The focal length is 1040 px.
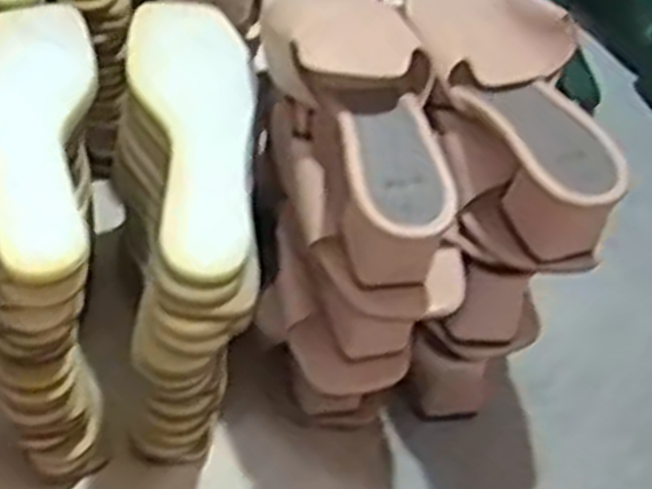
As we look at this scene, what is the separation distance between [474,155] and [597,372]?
0.22 meters

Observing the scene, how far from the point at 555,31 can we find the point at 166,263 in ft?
0.94

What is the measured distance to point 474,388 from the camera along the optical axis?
74.6 centimetres

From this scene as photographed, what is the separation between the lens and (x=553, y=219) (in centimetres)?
64.3

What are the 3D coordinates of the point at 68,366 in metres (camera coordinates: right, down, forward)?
(-0.157, 0.075, 0.633)

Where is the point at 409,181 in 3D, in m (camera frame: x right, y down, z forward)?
(0.046, -0.036, 0.594)

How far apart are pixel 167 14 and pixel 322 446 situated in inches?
12.29

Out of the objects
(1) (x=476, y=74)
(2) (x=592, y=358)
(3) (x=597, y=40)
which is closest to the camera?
(1) (x=476, y=74)

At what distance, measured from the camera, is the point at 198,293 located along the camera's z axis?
0.58 m

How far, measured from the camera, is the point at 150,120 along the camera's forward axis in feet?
2.15

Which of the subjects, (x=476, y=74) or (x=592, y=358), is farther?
(x=592, y=358)

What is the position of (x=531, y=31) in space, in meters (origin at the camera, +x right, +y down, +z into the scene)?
(0.128, -0.134, 0.665)

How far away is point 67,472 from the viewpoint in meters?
0.70

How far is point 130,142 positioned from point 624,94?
51.0cm

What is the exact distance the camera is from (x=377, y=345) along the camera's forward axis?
26.73 inches

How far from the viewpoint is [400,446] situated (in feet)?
2.46

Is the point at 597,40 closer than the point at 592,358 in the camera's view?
No

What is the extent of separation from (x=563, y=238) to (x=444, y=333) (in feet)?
0.34

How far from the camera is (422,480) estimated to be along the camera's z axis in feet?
2.40

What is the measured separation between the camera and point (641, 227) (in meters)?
0.86

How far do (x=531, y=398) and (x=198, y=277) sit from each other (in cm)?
29.5

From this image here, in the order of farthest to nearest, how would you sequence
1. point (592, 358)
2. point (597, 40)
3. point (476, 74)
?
point (597, 40), point (592, 358), point (476, 74)
